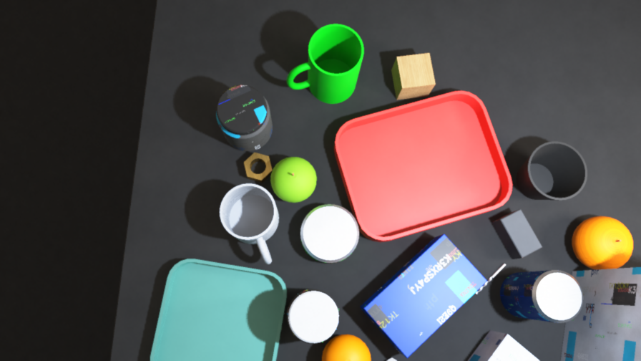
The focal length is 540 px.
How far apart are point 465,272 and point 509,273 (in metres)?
0.10

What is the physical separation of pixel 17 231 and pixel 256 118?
116.8 cm

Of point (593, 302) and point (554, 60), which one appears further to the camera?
point (554, 60)

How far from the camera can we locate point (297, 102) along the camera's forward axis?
846 mm

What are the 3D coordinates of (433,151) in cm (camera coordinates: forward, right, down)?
(83.4, 17.5, -4.5)

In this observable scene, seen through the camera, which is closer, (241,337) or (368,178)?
(241,337)

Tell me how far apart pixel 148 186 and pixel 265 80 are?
244 millimetres

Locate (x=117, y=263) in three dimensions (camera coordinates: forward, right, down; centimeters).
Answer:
(155.2, -58.8, 24.2)

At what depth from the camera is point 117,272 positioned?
5.077 feet

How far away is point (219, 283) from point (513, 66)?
0.57 metres

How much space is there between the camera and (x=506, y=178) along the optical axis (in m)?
0.80

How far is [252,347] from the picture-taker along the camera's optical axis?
0.77 metres

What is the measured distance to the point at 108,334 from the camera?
1513mm

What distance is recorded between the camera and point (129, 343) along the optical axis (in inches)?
30.20

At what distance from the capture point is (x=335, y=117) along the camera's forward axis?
2.766ft

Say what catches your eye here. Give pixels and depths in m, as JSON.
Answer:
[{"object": "cube", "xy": [413, 76], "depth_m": 0.806}, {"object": "mug", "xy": [250, 215], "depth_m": 0.804}, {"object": "can", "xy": [542, 296], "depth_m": 0.678}, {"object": "nut", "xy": [254, 160], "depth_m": 0.809}]

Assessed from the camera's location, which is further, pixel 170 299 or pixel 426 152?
pixel 426 152

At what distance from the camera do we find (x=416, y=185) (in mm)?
822
